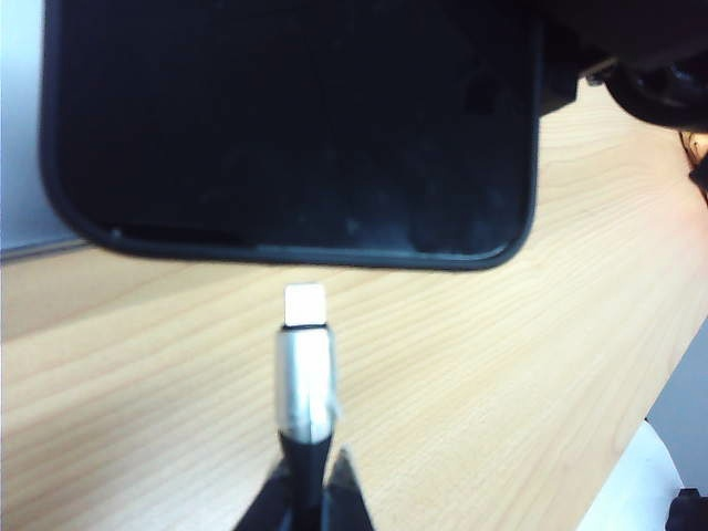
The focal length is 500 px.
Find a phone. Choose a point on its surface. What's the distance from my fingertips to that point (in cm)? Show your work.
Where the fingertips would meet: pixel (314, 468), depth ≈ 9.5 cm
Phone: pixel (288, 122), depth ≈ 7.5 cm
Ahead = object depth − fingertip depth = 7.5 − 9.5 = -2.0 cm
Right of the fingertips ≈ -0.2 cm
Down from the fingertips ≈ -5.9 cm
Total distance = √(ahead² + right² + down²) = √((-2.0)² + (-0.2)² + (-5.9)²) = 6.2 cm
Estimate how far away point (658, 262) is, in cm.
49.3
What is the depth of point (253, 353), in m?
0.172
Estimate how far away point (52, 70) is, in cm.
6.4
